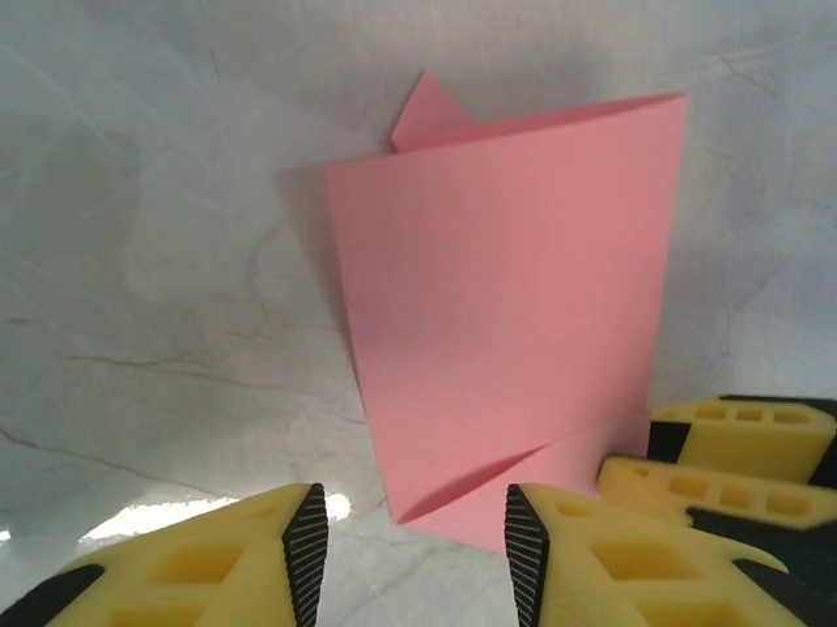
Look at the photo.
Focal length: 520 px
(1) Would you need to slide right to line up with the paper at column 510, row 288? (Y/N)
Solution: Y
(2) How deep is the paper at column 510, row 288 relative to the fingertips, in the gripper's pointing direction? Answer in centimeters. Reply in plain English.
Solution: Projected onto the approach axis, the distance from the fingertips to the paper at column 510, row 288 comes to 5.6 cm.
